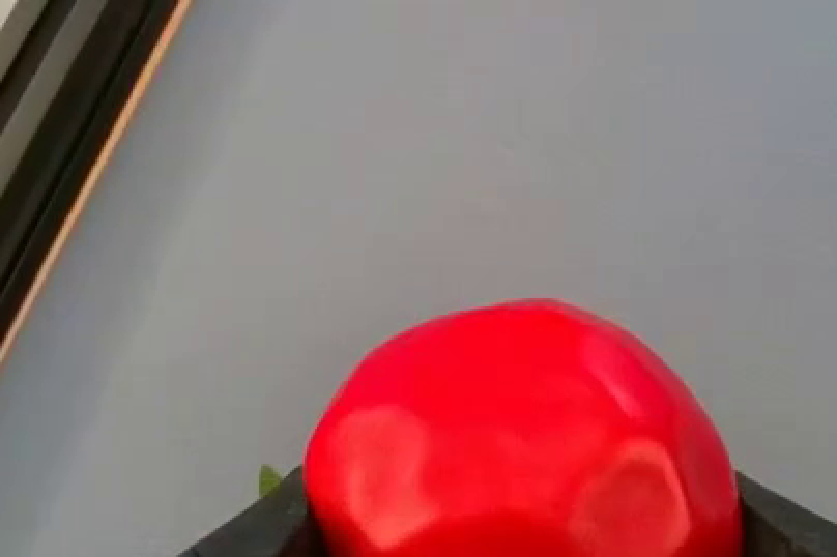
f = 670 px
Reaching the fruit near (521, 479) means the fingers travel 0.4cm to the left, 1.7cm up and 2.6cm back.
